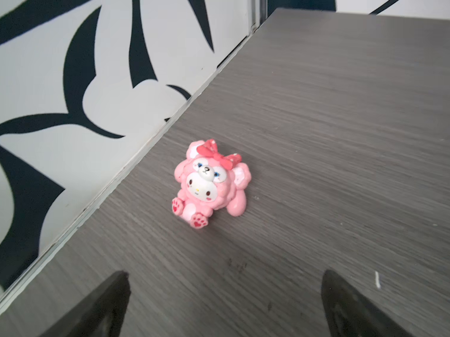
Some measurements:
Query: the glossy pink figurine seen at <208, 185> less than 4 inches from the end effector fingertips
Reply YES or NO.
Result: YES
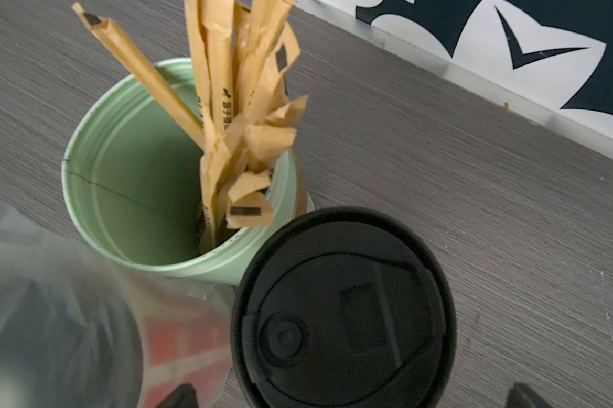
Query: the mint-green holder seen at <118, 187> less than 10 inches from the end effector fingertips
Reply YES or NO.
Result: YES
